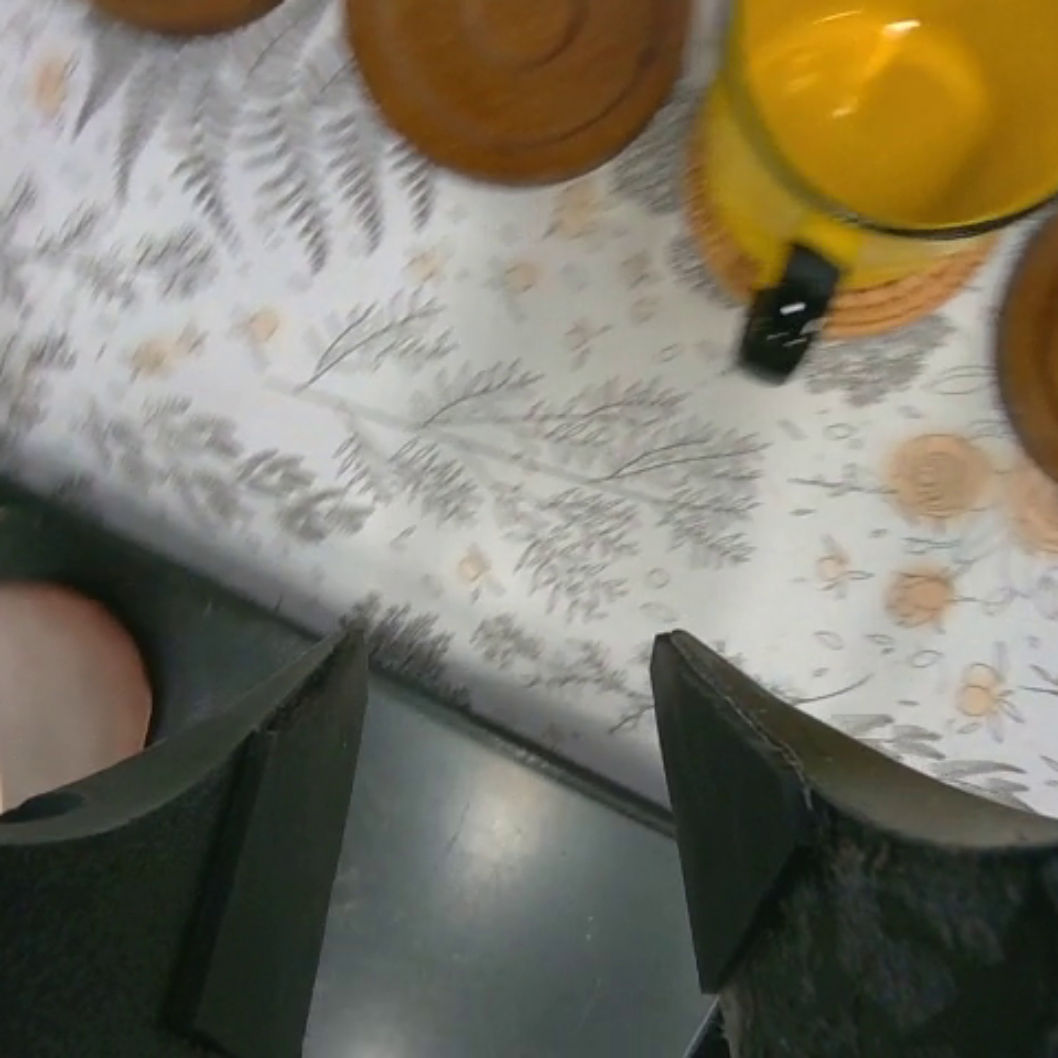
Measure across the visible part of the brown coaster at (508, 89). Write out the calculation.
True size ≈ 9.0 cm
Edge pixels: (373, 92), (666, 92)
Size in pixels = 666 - 373 = 293 px
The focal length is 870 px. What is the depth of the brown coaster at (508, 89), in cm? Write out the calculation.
Depth = focal length * true size / size in pixels = 870 * 9.0 / 293 = 26.7 cm
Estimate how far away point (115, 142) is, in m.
0.29
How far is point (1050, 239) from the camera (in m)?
0.25
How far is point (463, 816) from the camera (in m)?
0.30
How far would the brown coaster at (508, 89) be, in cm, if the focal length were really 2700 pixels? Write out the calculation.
Depth = focal length * true size / size in pixels = 2700 * 9.0 / 293 = 82.9 cm
